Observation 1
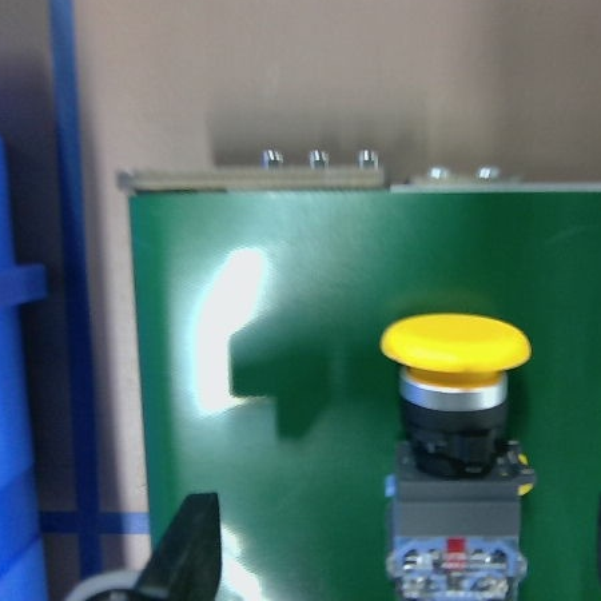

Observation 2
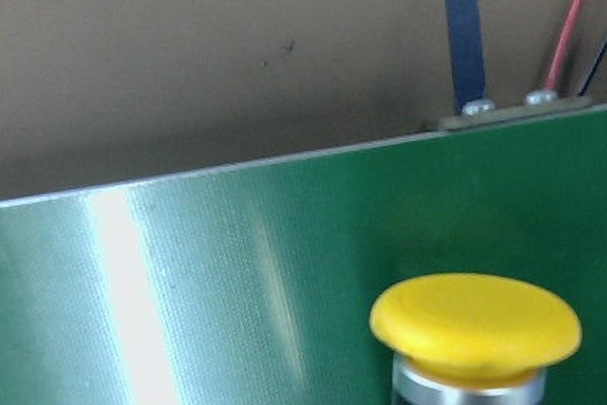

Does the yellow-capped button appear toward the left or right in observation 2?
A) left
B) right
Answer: B)
